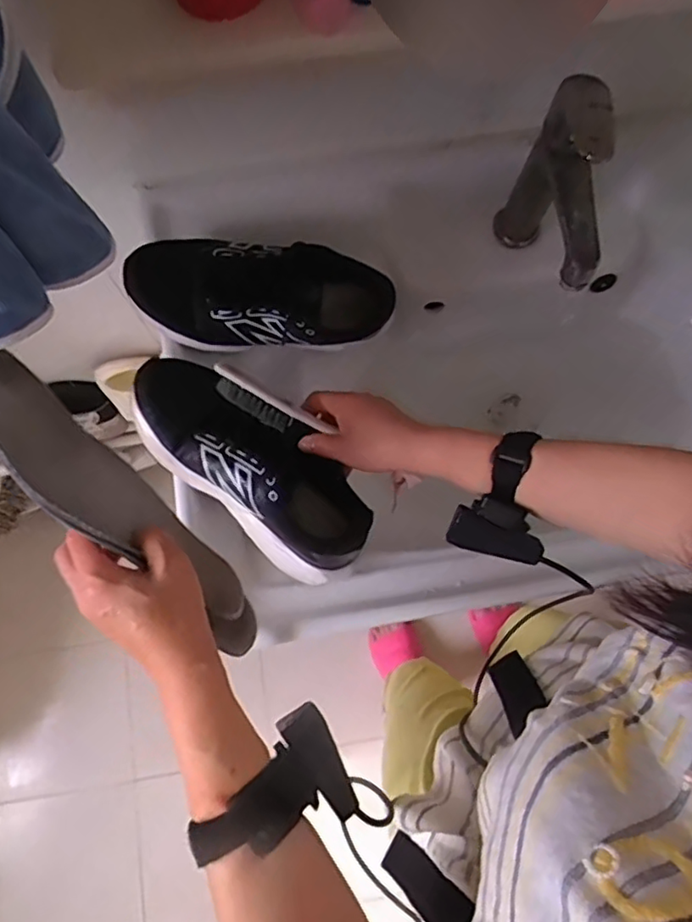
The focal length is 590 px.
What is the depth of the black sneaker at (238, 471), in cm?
55.5
